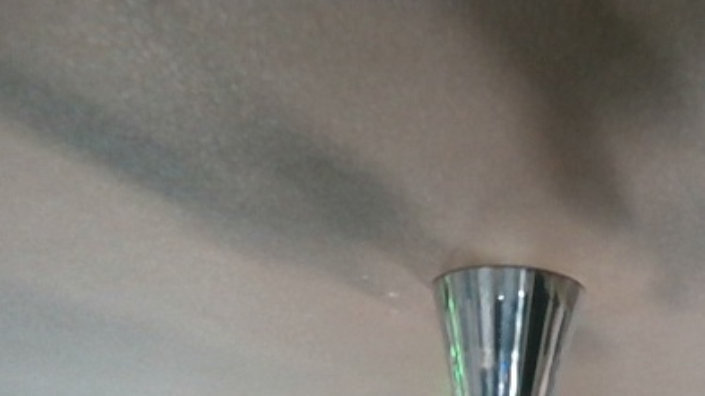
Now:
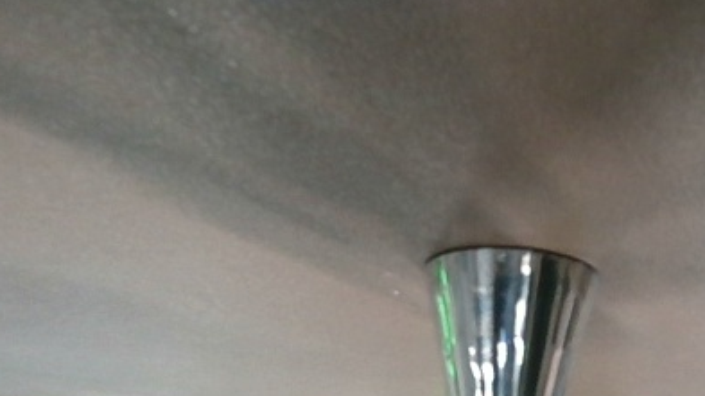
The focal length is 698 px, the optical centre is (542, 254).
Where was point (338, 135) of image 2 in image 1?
[355, 163]
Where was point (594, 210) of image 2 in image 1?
[583, 227]
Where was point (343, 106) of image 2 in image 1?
[362, 137]
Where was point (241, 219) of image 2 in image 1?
[259, 242]
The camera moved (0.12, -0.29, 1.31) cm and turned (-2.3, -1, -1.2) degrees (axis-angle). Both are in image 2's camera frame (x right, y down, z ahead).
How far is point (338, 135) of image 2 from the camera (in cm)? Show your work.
Same point in image 1: (355, 163)
Lens distortion: small
Without the rotation = (355, 163) rotated by (2.3, 1, 1.2) degrees = (369, 131)
Parallax in x = 369 − 338 = 31 px
Pixels from centre = 369 − 542 = -173 px
Depth = (focal length × move right − pixels from centre × move ahead) / parallax = (698 × 0.12 − (-173) × 1.31) / 31 = (83.76 − (-226.63)) / 31 = 310.39 / 31 = 10.0 cm
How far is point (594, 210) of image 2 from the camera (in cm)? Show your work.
Same point in image 1: (583, 227)
Lens distortion: small
Without the rotation = (583, 227) rotated by (2.3, 1, 1.2) degrees = (596, 200)
Parallax in y = 200 − 210 = -10 px
Pixels from centre = 200 − 254 = -54 px
Depth = (focal length × move down − pixels from centre × move ahead) / parallax = (698 × (-0.29) − (-54) × 1.31) / (-10) = (-202.42 − (-70.74)) / (-10) = -131.68 / (-10) = 13.2 cm
